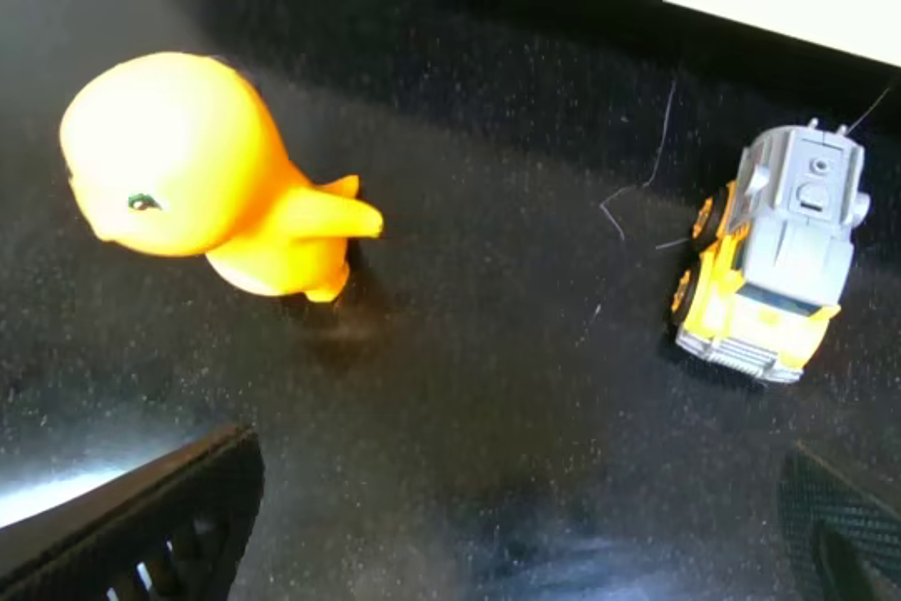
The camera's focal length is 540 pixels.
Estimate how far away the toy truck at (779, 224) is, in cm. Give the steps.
True span ≈ 11.3 cm
Edges: (735, 369), (811, 120)
Span in pixels = √((811 - 735)² + (369 - 120)²) = 260 px
Distance from the camera = focal length × true span / span in pixels = 540 × 11.3 / 260 = 23.5 cm
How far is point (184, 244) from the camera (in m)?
0.179
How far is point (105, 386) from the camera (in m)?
0.277
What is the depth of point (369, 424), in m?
0.265
